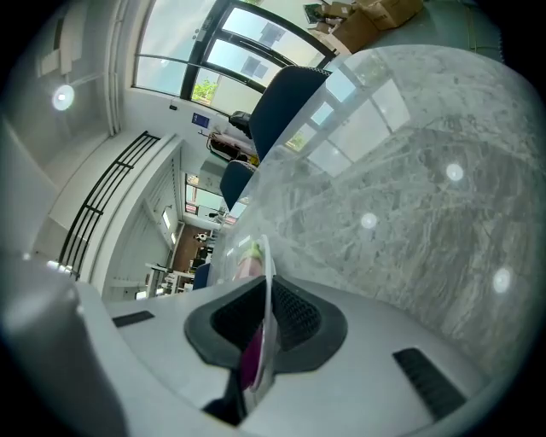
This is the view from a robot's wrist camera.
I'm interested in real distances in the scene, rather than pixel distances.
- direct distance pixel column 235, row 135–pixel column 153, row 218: 3.32 metres
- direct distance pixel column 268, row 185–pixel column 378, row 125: 0.23 metres
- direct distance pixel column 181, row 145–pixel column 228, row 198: 3.87 metres
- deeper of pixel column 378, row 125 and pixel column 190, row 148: Pixel column 190, row 148
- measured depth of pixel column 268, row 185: 0.28 metres
